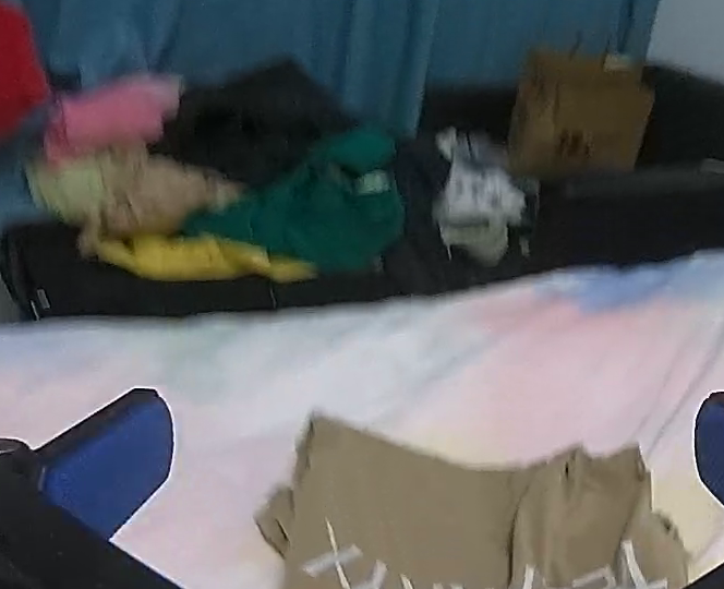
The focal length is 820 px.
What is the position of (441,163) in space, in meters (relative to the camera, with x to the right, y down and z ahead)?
(0.160, -0.266, 1.632)

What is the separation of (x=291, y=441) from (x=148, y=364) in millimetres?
138

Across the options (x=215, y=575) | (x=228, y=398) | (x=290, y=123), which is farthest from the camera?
(x=290, y=123)

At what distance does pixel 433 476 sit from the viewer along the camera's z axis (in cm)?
57.0

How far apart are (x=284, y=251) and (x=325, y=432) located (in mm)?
854

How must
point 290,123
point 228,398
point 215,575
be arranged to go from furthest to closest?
point 290,123 → point 228,398 → point 215,575

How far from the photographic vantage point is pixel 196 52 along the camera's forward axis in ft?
5.38

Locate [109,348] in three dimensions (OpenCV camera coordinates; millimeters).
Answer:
(-211, 48, 656)

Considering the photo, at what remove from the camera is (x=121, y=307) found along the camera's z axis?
1.24 metres

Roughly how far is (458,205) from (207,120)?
0.51 metres

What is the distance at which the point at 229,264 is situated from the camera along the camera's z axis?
4.536 feet

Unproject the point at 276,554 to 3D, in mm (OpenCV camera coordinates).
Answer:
(-55, 162, 487)

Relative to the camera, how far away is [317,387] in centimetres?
64.7

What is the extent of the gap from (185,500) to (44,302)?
32.28 inches

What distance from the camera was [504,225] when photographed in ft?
5.05

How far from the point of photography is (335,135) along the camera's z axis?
60.82 inches

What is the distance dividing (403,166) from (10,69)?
30.66 inches

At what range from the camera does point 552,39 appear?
2.00 meters

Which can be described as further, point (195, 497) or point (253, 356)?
point (253, 356)

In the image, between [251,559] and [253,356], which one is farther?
[253,356]

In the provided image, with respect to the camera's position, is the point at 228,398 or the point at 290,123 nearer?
the point at 228,398

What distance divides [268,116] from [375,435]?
1020mm

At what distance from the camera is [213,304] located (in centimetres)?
128.9
